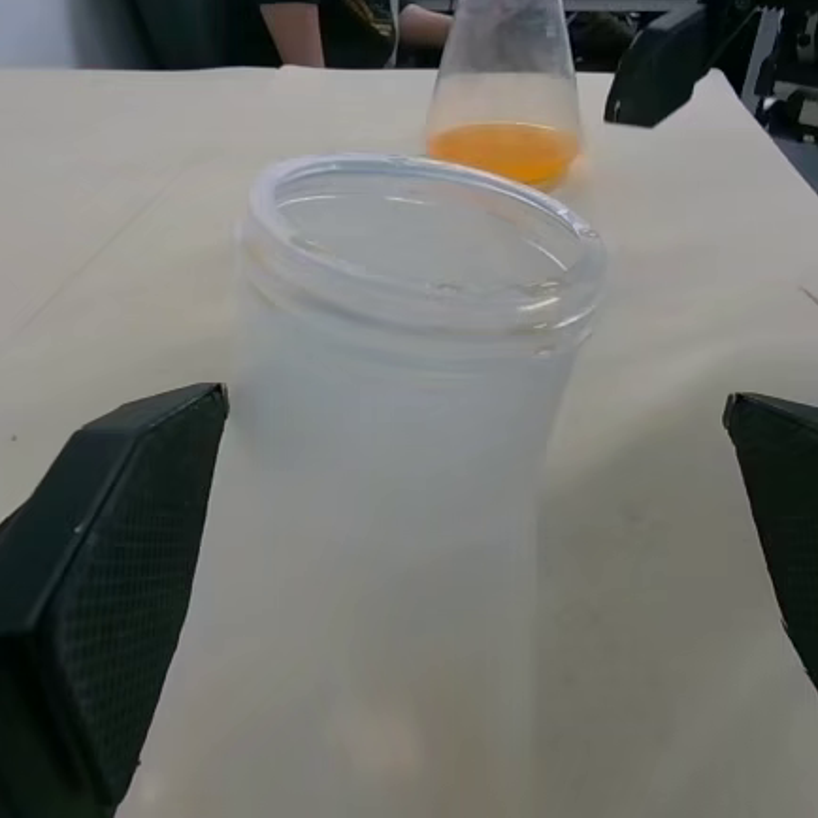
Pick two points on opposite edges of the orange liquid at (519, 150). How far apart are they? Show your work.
Actual size ≈ 6.9 cm
Endpoints: (445, 130), (569, 164)
Size in the image = √((569 − 445)² + (164 − 130)²) = 129 px
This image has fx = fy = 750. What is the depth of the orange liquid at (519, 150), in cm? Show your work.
Depth = focal length × actual size / size in the image = 750 × 6.9 / 129 = 40.1 cm
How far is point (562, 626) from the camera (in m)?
0.19
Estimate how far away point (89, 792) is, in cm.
6.4
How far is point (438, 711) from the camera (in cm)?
16.9
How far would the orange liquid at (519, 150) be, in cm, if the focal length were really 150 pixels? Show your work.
Depth = focal length × actual size / size in the image = 150 × 6.9 / 129 = 8.0 cm
